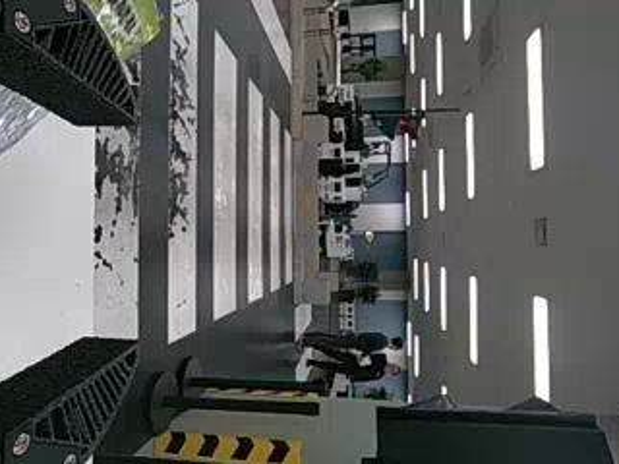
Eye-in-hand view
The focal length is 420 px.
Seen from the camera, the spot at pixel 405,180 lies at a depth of 1307 cm.
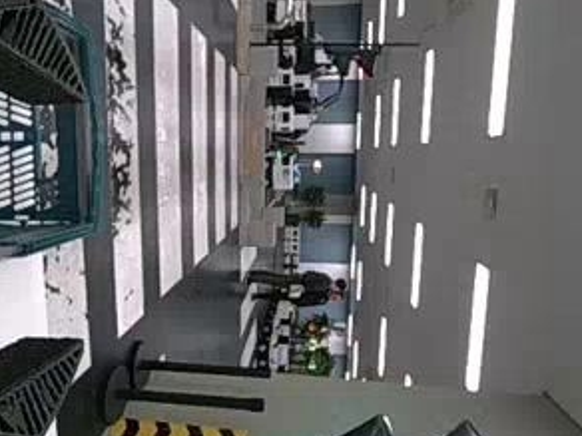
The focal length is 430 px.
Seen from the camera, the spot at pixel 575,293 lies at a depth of 277 cm.
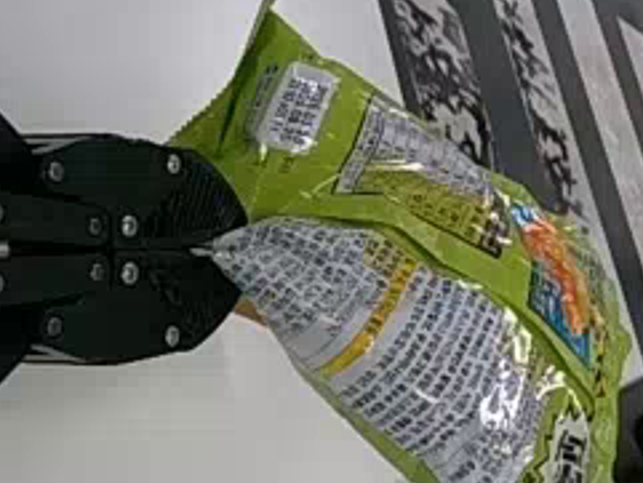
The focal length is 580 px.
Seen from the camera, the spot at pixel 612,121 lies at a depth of 299 cm.
